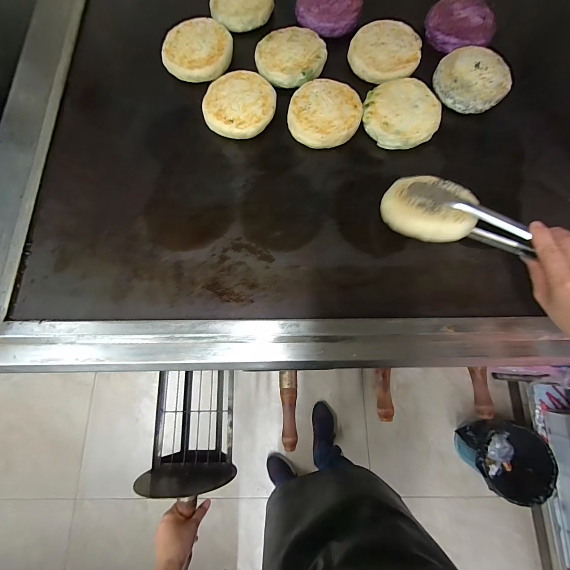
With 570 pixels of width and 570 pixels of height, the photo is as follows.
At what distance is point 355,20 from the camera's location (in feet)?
1.682

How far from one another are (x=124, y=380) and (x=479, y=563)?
1669mm

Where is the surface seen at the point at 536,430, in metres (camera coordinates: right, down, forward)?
(0.943, 0.545, 1.047)

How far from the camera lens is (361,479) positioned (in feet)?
2.543

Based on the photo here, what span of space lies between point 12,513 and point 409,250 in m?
1.910

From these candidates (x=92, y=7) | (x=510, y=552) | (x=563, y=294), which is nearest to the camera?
(x=563, y=294)

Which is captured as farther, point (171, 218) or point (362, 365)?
point (171, 218)

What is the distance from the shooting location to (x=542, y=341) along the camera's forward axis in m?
0.385

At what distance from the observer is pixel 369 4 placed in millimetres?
513

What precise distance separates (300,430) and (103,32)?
1369 mm

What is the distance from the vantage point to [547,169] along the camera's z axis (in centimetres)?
44.7

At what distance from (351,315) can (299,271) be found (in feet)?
0.318

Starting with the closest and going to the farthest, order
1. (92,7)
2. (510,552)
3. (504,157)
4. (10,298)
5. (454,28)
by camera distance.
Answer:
(10,298) → (504,157) → (454,28) → (92,7) → (510,552)

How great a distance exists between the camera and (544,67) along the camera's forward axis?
1.638ft

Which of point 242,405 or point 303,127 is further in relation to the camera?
point 242,405

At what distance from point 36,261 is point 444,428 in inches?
56.96

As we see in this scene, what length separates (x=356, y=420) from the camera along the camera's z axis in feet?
4.003

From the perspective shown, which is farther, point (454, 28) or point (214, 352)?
point (454, 28)

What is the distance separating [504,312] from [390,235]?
0.598 feet

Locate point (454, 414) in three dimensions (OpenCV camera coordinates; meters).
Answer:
(0.722, 0.553, 1.190)

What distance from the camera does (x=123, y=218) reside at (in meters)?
0.430

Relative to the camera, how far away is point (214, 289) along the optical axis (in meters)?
0.404

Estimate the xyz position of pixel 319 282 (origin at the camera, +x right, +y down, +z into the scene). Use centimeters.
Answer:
(5.0, -0.4, 40.5)
